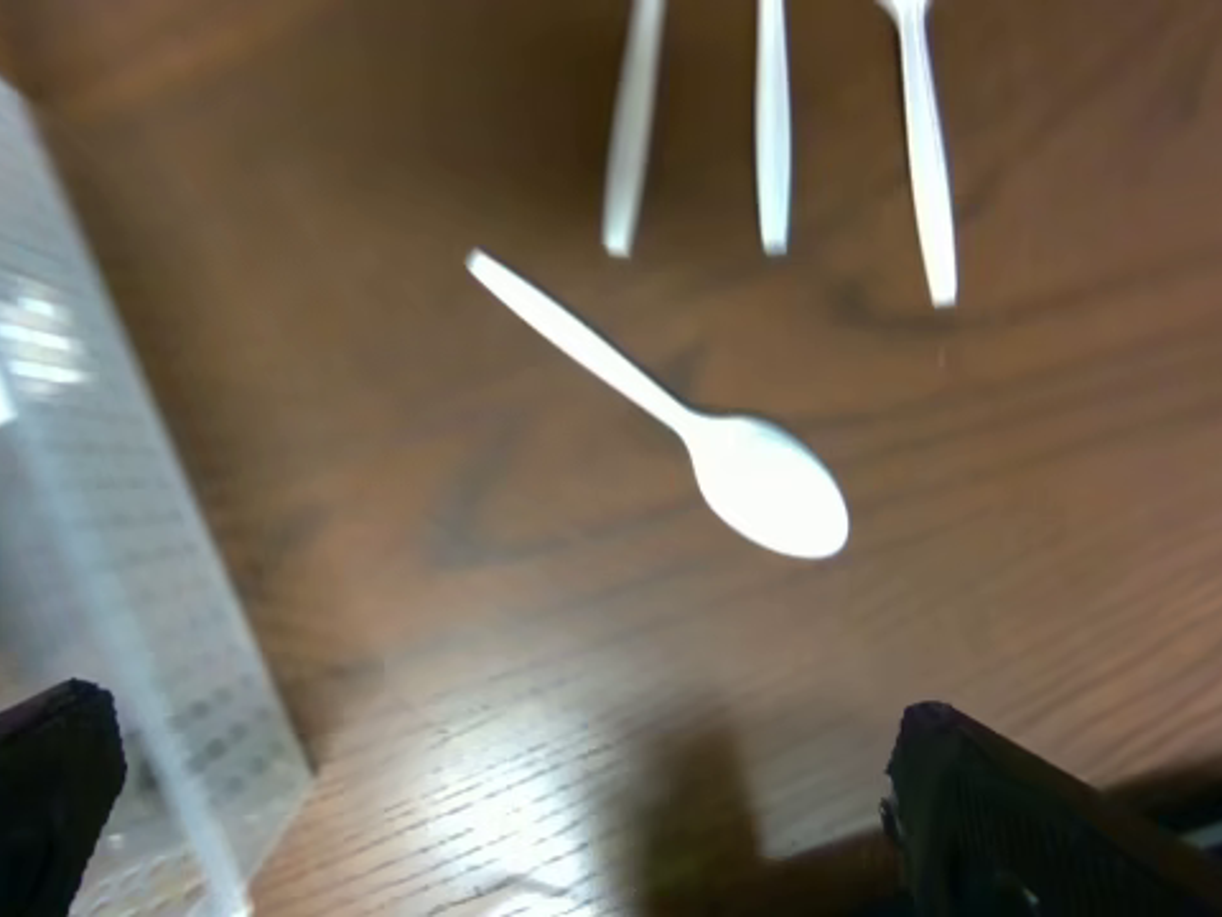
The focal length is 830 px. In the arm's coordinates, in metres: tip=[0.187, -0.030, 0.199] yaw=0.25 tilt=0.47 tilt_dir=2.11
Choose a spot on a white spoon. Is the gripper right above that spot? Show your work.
White spoon: pixel (770, 487)
Going straight down, the gripper lands at: (583, 561)
Error right in the image: about 0.066 m
Error up in the image: about 0.028 m
Image right, in the arm's axes = (cos(yaw), sin(yaw)) = (cos(0.25), sin(0.25)) = (0.969, 0.247)
Image up, in the arm's axes = (-sin(yaw), cos(yaw)) = (-0.247, 0.969)
Move = error right * image right + error up * image up = 0.066 * (0.969, 0.247) + 0.028 * (-0.247, 0.969) = (0.057, 0.043) m
Goal = tip + move = (0.187, -0.030) + (0.057, 0.043) = (0.244, 0.013) m
Distance to move = sqrt(0.057^2 + 0.043^2) = 0.071 m
Lined up (within 0.02 m)? 0.071 >= 0.02, so no
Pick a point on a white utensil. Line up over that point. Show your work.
White utensil: pixel (927, 161)
Going straight down, the gripper lands at: (583, 561)
Error right in the image: about 0.119 m
Error up in the image: about 0.141 m
Image right, in the arm's axes = (cos(yaw), sin(yaw)) = (cos(0.25), sin(0.25)) = (0.969, 0.247)
Image up, in the arm's axes = (-sin(yaw), cos(yaw)) = (-0.247, 0.969)
Move = error right * image right + error up * image up = 0.119 * (0.969, 0.247) + 0.141 * (-0.247, 0.969) = (0.080, 0.166) m
Goal = tip + move = (0.187, -0.030) + (0.080, 0.166) = (0.267, 0.136) m
Distance to move = sqrt(0.080^2 + 0.166^2) = 0.184 m
Lined up before moving (within 0.02 m)? 0.184 >= 0.02, so no
